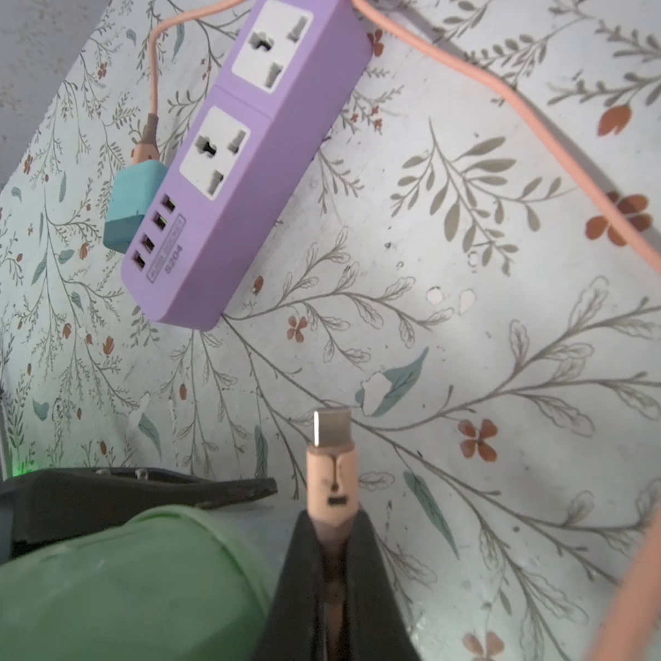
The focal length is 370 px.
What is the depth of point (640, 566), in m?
0.10
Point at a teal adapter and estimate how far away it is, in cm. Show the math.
Location: (137, 182)
Edge pixels: (105, 246), (148, 159)
Span in the image = sqrt((148 - 105)^2 + (246 - 159)^2) = 97 px
Real span ≈ 5.3 cm
Distance = focal length * real span / span in the image = 370 * 5.3 / 97 = 20.2 cm
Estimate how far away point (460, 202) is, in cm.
14.3
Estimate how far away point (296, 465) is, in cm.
16.3
